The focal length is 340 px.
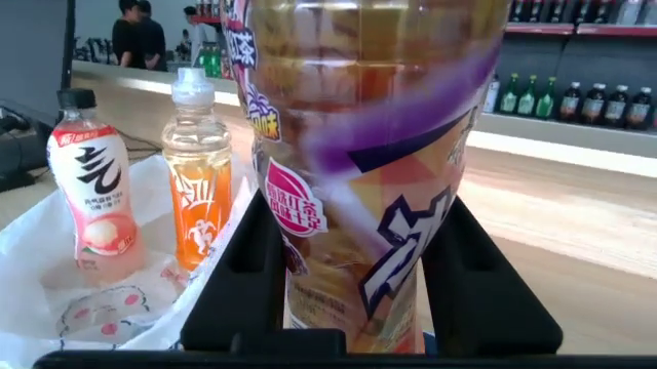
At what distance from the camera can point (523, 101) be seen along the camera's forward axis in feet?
5.827

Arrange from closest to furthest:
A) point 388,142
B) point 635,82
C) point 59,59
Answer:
point 388,142, point 59,59, point 635,82

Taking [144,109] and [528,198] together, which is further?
[144,109]

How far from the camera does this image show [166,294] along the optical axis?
37.1 centimetres

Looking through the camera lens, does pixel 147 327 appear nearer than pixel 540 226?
Yes

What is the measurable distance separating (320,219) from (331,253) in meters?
0.011

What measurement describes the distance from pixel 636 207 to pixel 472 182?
7.80 inches

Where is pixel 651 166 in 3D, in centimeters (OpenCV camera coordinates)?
(32.9, -1.7, 33.6)

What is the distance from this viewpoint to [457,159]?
0.074 meters

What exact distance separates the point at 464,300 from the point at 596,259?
544mm

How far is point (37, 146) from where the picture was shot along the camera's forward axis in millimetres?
791

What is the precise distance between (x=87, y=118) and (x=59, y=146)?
37 millimetres

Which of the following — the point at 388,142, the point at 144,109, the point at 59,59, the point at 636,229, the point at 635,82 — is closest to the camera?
the point at 388,142

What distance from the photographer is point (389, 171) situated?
66 mm

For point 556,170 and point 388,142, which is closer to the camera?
point 388,142

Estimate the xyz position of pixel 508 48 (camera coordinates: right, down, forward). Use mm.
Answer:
(1010, -745, 1840)

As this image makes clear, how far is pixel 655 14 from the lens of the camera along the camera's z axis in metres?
1.392

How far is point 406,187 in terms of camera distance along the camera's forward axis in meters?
0.069

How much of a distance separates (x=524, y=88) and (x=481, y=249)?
6.999 feet

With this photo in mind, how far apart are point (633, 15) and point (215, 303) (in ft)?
6.677

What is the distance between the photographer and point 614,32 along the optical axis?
1466 mm

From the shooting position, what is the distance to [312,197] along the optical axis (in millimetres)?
71

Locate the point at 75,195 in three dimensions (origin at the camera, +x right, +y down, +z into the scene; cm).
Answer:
(-25.5, 1.2, 33.9)
